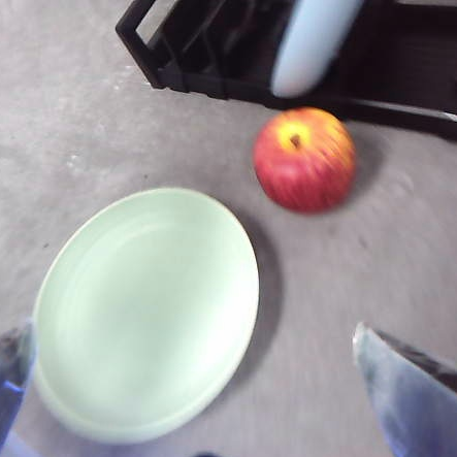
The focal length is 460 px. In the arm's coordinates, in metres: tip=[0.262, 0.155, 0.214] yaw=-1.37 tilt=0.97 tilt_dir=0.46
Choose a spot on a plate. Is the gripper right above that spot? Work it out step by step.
Plate: at (148, 311)
Going straight down, the gripper lands at: (306, 444)
Error right in the picture ≈ -0.118 m
Error up in the picture ≈ 0.107 m
Picture right, in the arm's axes = (cos(yaw), sin(yaw)) = (cos(-1.37), sin(-1.37)) = (0.199, -0.980)
Picture up, in the arm's axes = (-sin(yaw), cos(yaw)) = (0.980, 0.199)
Move = error right × picture right + error up × picture up = -0.118 × (0.199, -0.980) + 0.107 × (0.980, 0.199) = (0.081, 0.137) m
Goal = tip + move = (0.262, 0.155) + (0.081, 0.137) = (0.343, 0.292) m
Length of the move = √(0.081² + 0.137²) = 0.159 m
Lined up (within 0.02 m)? 0.159 ≥ 0.02, so no
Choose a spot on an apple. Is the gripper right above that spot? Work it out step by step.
Apple: at (304, 157)
Going straight down, the gripper lands at: (306, 444)
Error right in the picture ≈ 0.030 m
Error up in the picture ≈ 0.167 m
Picture right, in the arm's axes = (cos(yaw), sin(yaw)) = (cos(-1.37), sin(-1.37)) = (0.199, -0.980)
Picture up, in the arm's axes = (-sin(yaw), cos(yaw)) = (0.980, 0.199)
Move = error right × picture right + error up × picture up = 0.030 × (0.199, -0.980) + 0.167 × (0.980, 0.199) = (0.170, 0.004) m
Goal = tip + move = (0.262, 0.155) + (0.170, 0.004) = (0.432, 0.159) m
Length of the move = √(0.170² + 0.004²) = 0.170 m
Lined up (within 0.02 m)? 0.170 ≥ 0.02, so no
